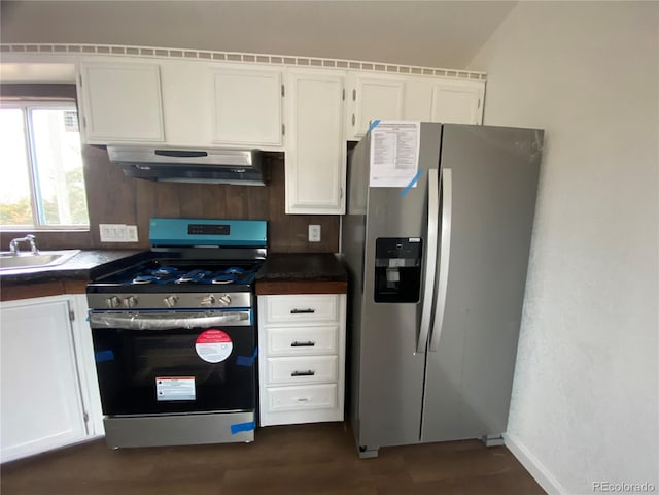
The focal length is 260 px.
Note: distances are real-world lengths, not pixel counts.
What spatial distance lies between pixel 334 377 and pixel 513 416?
102 centimetres

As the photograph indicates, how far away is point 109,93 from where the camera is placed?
5.05ft

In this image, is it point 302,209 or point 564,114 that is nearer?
point 564,114

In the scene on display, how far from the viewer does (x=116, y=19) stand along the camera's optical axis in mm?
1520

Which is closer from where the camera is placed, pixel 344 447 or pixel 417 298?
pixel 417 298

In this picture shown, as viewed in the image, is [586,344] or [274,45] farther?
[274,45]

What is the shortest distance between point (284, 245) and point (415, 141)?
48.9 inches

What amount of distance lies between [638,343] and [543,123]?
102 centimetres

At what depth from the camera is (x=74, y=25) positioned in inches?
61.0

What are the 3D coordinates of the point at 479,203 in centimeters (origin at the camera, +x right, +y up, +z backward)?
(71, 21, -124)

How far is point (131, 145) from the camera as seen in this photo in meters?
1.40

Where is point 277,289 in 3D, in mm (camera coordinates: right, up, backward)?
(-285, -229, -1434)

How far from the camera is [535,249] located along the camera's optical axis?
4.35 feet

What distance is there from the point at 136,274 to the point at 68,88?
4.77 feet

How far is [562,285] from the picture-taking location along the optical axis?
120 cm

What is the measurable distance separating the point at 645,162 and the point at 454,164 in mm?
605

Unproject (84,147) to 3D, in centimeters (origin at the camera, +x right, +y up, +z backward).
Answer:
(-172, 70, -184)

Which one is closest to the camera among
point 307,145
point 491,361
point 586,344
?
point 586,344

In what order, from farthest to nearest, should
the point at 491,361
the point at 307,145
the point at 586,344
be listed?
the point at 307,145
the point at 491,361
the point at 586,344

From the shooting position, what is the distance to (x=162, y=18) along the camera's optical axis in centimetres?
153

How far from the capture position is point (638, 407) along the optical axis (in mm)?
934

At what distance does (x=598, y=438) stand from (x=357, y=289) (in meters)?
1.15

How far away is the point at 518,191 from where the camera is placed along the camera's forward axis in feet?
4.11
